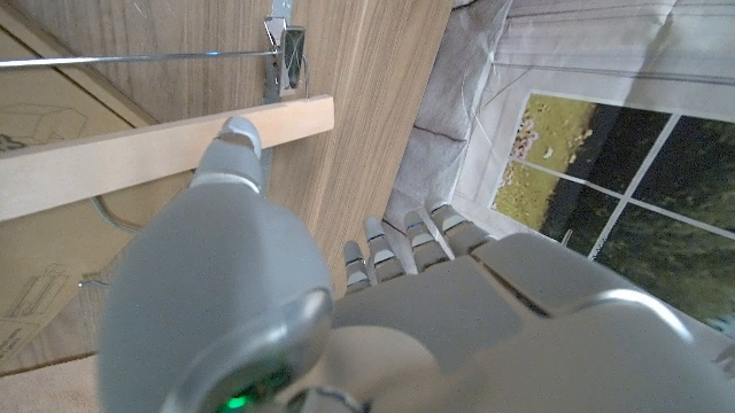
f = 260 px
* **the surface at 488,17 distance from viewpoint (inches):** 13.8
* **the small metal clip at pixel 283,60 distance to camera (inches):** 7.3
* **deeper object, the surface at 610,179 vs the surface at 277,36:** surface at 610,179
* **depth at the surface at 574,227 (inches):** 11.8
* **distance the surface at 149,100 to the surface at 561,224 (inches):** 17.2
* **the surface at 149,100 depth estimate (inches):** 8.1
